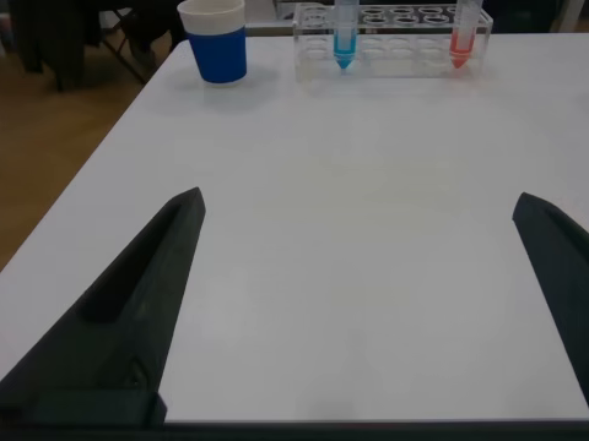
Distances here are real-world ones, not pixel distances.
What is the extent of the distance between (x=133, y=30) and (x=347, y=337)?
2.34 m

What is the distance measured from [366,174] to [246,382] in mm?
210

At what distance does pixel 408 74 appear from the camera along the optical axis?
50.6 centimetres

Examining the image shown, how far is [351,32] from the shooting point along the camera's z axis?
1.527ft

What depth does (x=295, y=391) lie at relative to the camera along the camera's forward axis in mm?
220

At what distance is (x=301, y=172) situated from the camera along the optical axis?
36.8cm

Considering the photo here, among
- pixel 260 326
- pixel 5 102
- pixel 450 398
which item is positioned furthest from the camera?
pixel 5 102

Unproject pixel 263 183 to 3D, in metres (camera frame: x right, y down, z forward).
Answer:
(-0.027, -0.034, 0.358)

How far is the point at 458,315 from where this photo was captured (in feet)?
0.81

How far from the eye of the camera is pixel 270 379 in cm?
22.7

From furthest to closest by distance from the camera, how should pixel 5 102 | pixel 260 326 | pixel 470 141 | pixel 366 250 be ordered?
1. pixel 5 102
2. pixel 470 141
3. pixel 366 250
4. pixel 260 326

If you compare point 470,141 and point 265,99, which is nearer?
point 470,141

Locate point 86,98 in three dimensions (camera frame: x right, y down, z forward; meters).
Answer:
(-1.080, -0.638, 2.140)

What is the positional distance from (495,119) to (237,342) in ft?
1.18

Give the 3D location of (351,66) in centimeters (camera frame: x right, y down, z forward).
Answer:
(7.6, -20.4, 51.9)

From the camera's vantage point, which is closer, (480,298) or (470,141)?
(480,298)

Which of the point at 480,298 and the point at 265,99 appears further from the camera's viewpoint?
the point at 265,99

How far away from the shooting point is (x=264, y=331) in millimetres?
249

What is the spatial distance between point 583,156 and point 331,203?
0.839 feet

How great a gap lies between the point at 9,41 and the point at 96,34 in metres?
0.80

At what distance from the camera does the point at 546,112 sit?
424mm

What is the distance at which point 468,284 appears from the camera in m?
0.26

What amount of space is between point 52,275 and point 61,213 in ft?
0.23
